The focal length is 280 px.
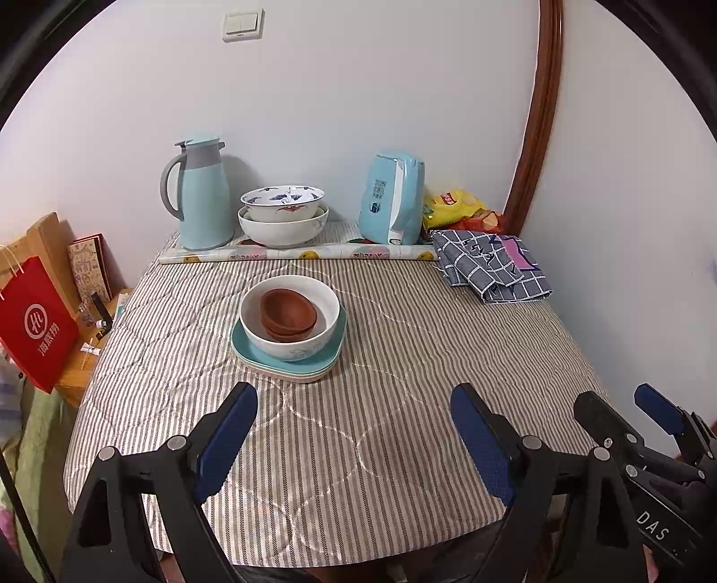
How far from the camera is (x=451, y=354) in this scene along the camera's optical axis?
1.289ft

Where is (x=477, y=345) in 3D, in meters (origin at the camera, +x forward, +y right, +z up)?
(0.417, 0.200, -0.053)

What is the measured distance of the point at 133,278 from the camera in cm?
66.1

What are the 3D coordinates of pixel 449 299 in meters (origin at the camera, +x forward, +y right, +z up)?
(0.498, 0.179, 0.024)

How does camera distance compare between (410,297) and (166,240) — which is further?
(166,240)

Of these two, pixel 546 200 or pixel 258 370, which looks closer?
pixel 258 370

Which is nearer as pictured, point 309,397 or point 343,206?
point 309,397

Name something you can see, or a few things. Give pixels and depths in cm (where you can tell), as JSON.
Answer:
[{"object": "red bag", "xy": [36, 323]}, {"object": "checked cloth", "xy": [489, 265]}, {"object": "white bowl", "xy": [291, 345], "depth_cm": 28.6}, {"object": "teal thermos jug", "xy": [202, 193], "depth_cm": 45.8}]

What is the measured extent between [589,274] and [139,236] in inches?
47.73

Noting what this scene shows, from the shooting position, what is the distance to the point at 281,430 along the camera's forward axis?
281 millimetres

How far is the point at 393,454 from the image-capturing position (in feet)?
0.905

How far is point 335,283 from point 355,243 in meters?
0.128

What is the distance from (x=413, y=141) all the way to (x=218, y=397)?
0.687 meters

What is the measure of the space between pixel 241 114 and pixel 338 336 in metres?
0.554

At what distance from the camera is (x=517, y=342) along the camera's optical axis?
0.432 metres

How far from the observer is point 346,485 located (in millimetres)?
244

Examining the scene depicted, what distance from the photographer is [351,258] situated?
55.1 cm

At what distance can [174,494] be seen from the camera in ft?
0.160
